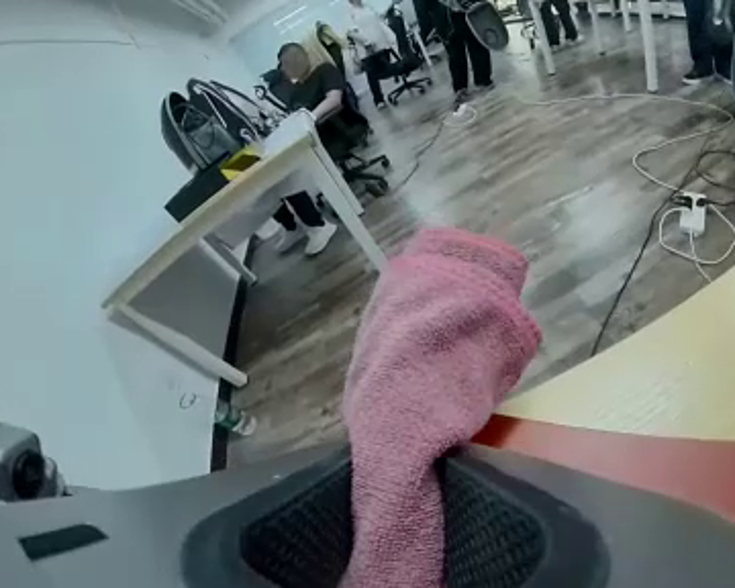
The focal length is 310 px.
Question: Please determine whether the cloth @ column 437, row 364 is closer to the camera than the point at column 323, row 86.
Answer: Yes.

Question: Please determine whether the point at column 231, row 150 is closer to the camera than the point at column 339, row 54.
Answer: Yes.

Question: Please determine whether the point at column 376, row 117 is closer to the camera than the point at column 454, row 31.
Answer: No.

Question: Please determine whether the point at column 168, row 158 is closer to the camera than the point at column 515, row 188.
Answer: No.

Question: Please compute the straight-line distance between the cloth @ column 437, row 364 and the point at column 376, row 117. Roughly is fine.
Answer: 13 feet.

